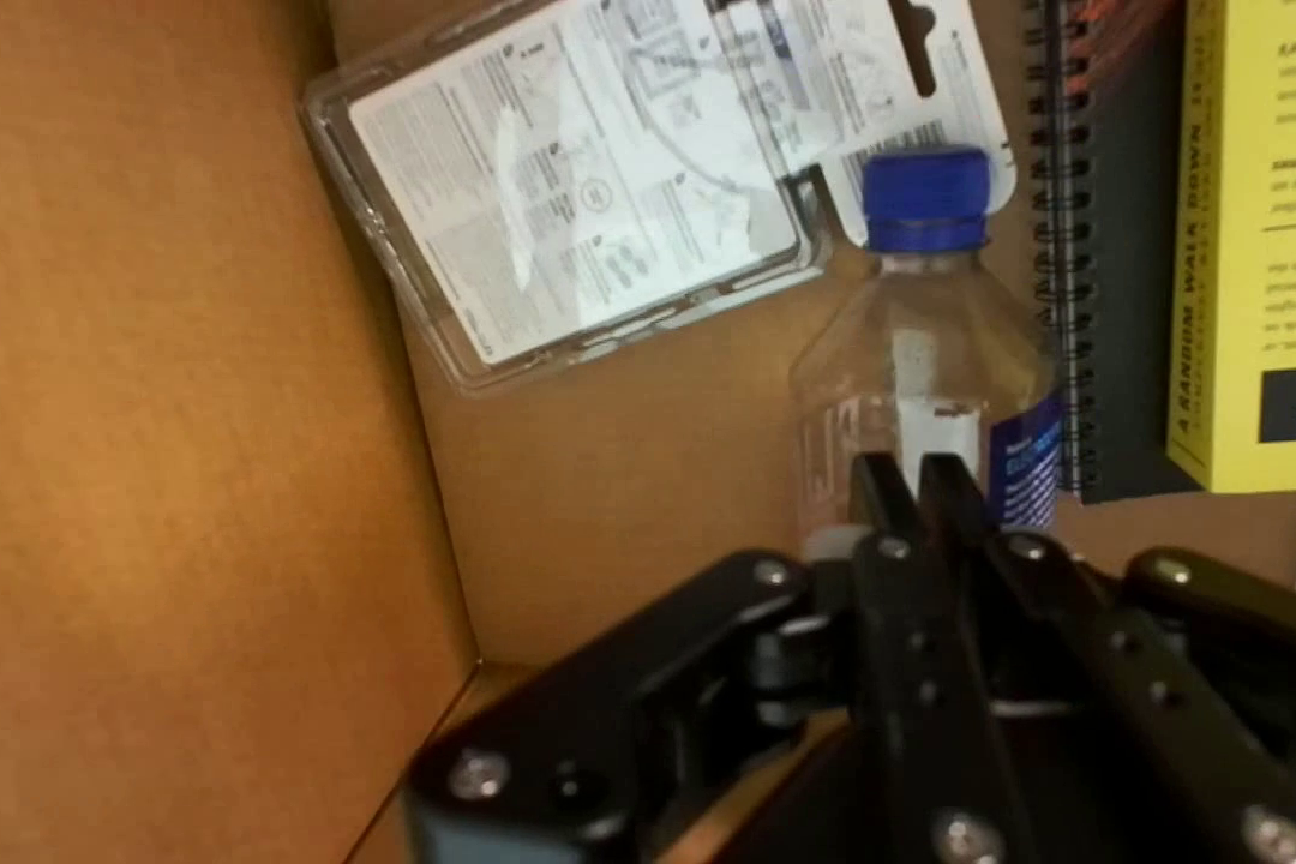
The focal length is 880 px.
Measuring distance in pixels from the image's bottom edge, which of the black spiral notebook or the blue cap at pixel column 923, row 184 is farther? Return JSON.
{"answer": "the black spiral notebook"}
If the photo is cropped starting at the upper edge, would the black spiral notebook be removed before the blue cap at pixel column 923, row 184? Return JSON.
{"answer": "yes"}
